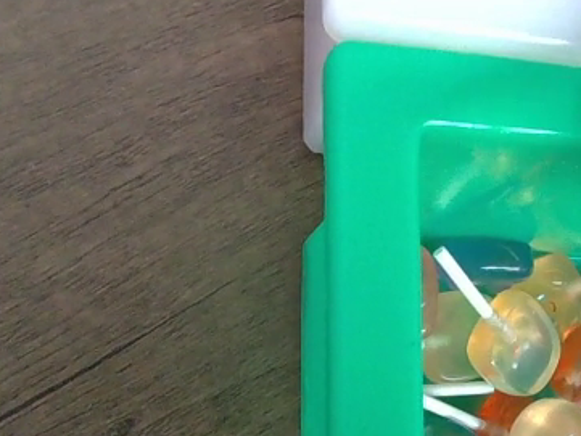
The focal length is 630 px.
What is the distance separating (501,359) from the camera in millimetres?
122

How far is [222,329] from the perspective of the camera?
0.138m

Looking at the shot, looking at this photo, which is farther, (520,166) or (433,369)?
(433,369)

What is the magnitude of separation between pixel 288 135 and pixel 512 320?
0.066 meters

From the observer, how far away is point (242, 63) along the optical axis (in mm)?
151

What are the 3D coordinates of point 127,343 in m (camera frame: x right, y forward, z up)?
(-0.033, 0.134, -0.026)

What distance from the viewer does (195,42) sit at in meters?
0.149

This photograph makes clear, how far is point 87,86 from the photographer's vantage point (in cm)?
14.2

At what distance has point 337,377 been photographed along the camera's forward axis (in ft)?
0.213

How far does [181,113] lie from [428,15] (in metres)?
0.083

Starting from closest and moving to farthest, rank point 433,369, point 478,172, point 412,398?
point 412,398 < point 478,172 < point 433,369

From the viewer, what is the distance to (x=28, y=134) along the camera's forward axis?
5.40 inches

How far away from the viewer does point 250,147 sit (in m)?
0.148

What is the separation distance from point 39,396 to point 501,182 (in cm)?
9.7

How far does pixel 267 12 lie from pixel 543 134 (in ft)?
0.317

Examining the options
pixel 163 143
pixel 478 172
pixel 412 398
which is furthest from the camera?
pixel 163 143

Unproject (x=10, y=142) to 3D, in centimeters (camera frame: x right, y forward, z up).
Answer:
(-5.6, 13.6, 1.5)

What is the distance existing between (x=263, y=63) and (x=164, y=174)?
35 millimetres

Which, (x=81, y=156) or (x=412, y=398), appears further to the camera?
(x=81, y=156)

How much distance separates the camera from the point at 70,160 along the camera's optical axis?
13.8cm

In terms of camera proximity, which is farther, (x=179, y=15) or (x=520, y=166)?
(x=179, y=15)

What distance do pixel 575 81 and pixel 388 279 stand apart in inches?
1.34

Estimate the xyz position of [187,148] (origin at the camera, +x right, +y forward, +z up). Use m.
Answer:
(-0.022, 0.144, 0.015)
